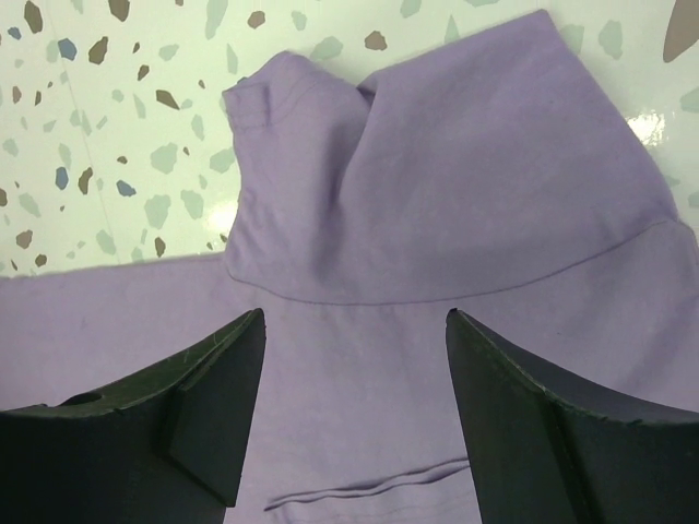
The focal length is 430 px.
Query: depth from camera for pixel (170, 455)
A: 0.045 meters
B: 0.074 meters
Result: B
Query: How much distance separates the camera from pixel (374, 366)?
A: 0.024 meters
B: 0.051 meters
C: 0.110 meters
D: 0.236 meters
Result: D
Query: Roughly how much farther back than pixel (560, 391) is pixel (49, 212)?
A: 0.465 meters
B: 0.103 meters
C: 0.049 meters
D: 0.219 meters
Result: D
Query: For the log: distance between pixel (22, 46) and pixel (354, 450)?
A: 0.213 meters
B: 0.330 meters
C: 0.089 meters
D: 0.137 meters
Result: B
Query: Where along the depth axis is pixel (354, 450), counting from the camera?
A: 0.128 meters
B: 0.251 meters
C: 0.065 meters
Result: B
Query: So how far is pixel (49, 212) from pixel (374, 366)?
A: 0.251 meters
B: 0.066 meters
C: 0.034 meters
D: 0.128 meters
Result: A
